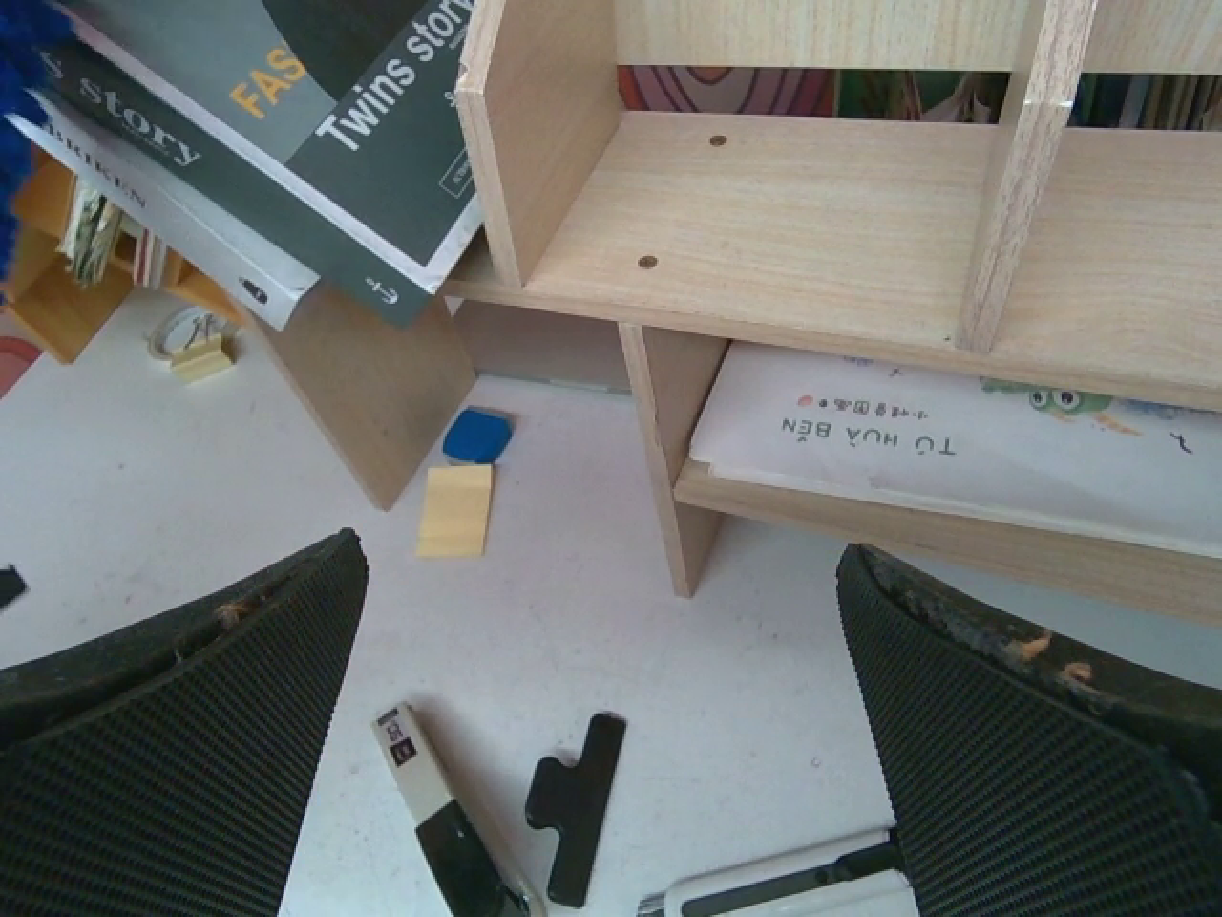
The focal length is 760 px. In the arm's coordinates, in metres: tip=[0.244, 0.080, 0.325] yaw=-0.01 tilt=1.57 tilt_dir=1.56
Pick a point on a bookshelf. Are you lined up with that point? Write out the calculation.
Bookshelf: pixel (837, 214)
Going straight down, the gripper lands at: (711, 885)
Offset right in the picture ≈ 0.085 m
Offset up in the picture ≈ 0.204 m
Picture right, in the arm's axes = (cos(yaw), sin(yaw)) = (cos(-0.01), sin(-0.01)) = (1.000, -0.010)
Picture up, in the arm's axes = (-sin(yaw), cos(yaw)) = (0.010, 1.000)
Move = offset right × picture right + offset up × picture up = 0.085 × (1.000, -0.010) + 0.204 × (0.010, 1.000) = (0.087, 0.203) m
Goal = tip + move = (0.244, 0.080) + (0.087, 0.203) = (0.331, 0.283) m
Distance to move = √(0.087² + 0.203²) = 0.221 m
Lined up (within 0.02 m)? 0.221 ≥ 0.02, so no
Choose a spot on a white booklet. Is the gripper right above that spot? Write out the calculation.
White booklet: pixel (1079, 463)
Going straight down, the gripper lands at: (711, 885)
Offset right in the picture ≈ 0.190 m
Offset up in the picture ≈ 0.144 m
Picture right, in the arm's axes = (cos(yaw), sin(yaw)) = (cos(-0.01), sin(-0.01)) = (1.000, -0.010)
Picture up, in the arm's axes = (-sin(yaw), cos(yaw)) = (0.010, 1.000)
Move = offset right × picture right + offset up × picture up = 0.190 × (1.000, -0.010) + 0.144 × (0.010, 1.000) = (0.191, 0.142) m
Goal = tip + move = (0.244, 0.080) + (0.191, 0.142) = (0.435, 0.222) m
Distance to move = √(0.191² + 0.142²) = 0.238 m
Lined up (within 0.02 m)? 0.238 ≥ 0.02, so no
